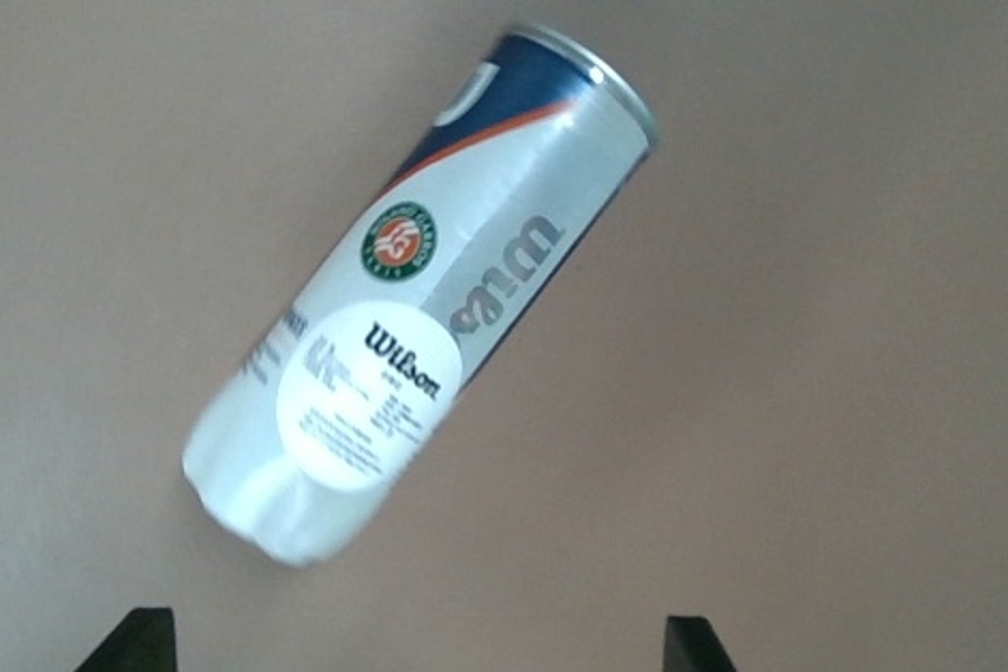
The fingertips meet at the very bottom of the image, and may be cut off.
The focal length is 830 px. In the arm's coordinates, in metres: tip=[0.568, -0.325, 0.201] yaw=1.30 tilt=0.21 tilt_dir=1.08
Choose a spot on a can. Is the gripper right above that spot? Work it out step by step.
Can: at (302, 444)
Going straight down, the gripper lands at: (366, 473)
Error right in the picture: about -0.021 m
Error up in the picture: about 0.013 m
Picture right, in the arm's axes = (cos(yaw), sin(yaw)) = (cos(1.30), sin(1.30)) = (0.267, 0.964)
Picture up, in the arm's axes = (-sin(yaw), cos(yaw)) = (-0.964, 0.267)
Move = error right * picture right + error up * picture up = -0.021 * (0.267, 0.964) + 0.013 * (-0.964, 0.267) = (-0.018, -0.017) m
New position = tip + move = (0.568, -0.325) + (-0.018, -0.017) = (0.550, -0.342) m
Length of the move = sqrt((-0.018)^2 + (-0.017)^2) = 0.025 m
Lined up (within 0.02 m)? 0.025 >= 0.02, so no
